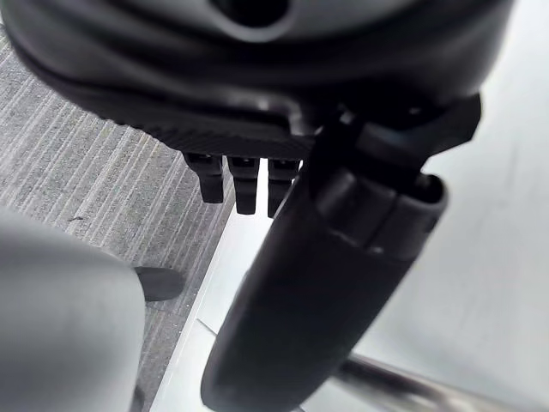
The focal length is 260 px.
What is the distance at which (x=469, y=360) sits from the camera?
0.131 metres

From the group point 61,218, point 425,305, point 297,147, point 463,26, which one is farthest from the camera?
point 61,218

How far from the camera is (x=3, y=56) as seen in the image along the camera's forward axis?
0.518 m

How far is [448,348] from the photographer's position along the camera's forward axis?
0.141 metres

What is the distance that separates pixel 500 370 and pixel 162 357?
63.5 cm

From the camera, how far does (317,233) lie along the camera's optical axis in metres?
0.052

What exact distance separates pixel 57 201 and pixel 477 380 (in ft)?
2.255

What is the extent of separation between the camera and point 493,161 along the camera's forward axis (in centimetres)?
15.3

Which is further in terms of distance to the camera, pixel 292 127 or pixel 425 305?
pixel 425 305

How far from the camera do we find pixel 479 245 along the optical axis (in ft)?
0.472

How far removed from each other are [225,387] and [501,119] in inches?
7.92

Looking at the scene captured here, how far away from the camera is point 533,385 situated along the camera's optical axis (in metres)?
0.108

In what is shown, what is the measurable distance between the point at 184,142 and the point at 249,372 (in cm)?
6.5

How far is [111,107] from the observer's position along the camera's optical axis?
50mm

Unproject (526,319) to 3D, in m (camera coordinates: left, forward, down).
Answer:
(-0.109, 0.118, 0.048)

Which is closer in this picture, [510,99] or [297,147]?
[297,147]

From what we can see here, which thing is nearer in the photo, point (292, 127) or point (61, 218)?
point (292, 127)

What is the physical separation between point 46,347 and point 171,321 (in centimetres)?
52.4

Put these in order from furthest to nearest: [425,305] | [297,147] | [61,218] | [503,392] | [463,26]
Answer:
[61,218], [425,305], [503,392], [297,147], [463,26]

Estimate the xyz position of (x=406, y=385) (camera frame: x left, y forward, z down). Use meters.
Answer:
(-0.042, 0.091, 0.059)

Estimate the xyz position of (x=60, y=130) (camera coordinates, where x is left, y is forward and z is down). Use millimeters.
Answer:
(469, 542, -177)

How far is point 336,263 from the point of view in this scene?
2.13 inches

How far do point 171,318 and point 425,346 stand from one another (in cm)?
58.1
